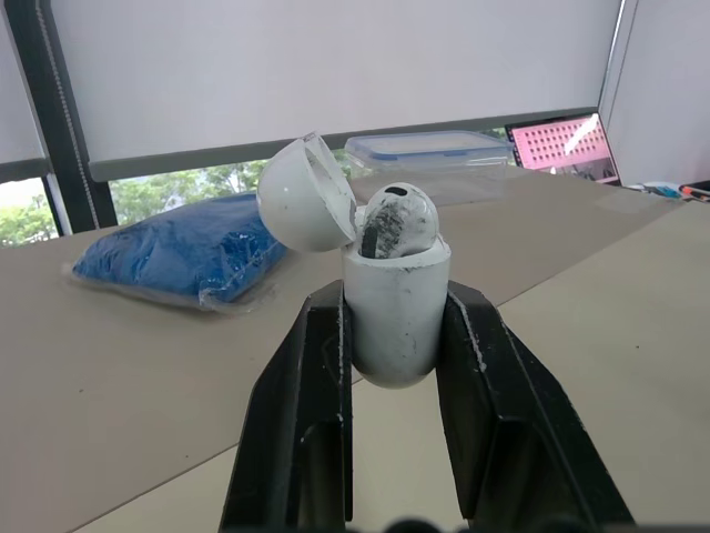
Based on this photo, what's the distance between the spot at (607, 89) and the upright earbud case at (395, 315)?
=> ~129.1 centimeters
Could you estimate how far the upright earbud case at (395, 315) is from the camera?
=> ~7.6 centimeters
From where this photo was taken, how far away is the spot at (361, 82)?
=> ~78.8 centimeters
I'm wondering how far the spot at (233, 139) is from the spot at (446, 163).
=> ~36.7 centimeters
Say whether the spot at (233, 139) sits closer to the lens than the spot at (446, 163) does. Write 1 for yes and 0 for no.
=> 0
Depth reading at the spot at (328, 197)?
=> ~7.5 centimeters
